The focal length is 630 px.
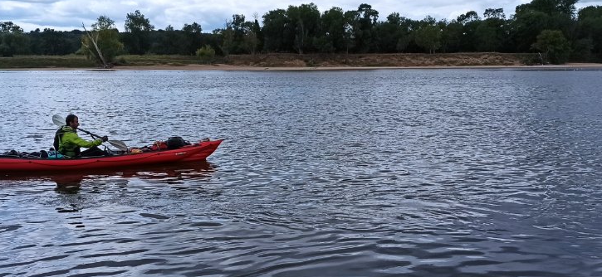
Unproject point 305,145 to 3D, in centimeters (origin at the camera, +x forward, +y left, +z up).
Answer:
(2386, -18, -27)

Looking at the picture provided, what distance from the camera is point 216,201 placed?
1456cm

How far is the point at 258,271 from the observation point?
9.53 m

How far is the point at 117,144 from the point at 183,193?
4.63 meters

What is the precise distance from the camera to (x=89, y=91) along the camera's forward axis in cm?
6314

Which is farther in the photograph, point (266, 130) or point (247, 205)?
point (266, 130)

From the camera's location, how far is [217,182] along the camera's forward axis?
17.1 meters

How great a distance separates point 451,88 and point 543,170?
1862 inches

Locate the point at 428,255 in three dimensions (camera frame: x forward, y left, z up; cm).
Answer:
(1041, -208, -190)

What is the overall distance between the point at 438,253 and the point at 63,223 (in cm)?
740

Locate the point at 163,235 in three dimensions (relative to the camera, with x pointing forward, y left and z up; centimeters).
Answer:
(1162, 257, -180)

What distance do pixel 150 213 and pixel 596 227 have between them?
889 cm

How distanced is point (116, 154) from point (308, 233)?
945 centimetres

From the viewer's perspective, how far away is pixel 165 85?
74078 millimetres

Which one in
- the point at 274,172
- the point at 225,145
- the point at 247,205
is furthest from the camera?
the point at 225,145

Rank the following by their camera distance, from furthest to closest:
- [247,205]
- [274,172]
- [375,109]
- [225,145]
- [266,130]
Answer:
[375,109]
[266,130]
[225,145]
[274,172]
[247,205]

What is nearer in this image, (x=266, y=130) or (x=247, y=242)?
(x=247, y=242)

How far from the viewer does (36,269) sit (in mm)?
9676

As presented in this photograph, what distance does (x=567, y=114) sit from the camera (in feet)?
116

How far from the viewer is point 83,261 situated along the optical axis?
32.9ft

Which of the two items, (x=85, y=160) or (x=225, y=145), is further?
(x=225, y=145)

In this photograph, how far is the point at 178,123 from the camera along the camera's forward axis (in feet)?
109

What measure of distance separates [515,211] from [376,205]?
9.37ft
